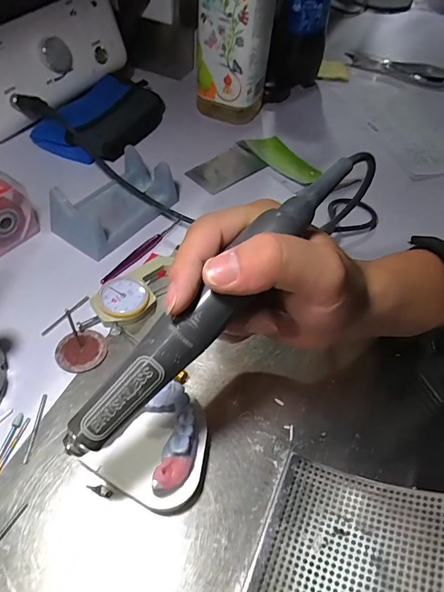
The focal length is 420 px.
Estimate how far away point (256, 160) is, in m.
0.437
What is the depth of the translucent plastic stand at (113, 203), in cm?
37.4
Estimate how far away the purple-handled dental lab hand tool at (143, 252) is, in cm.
35.6
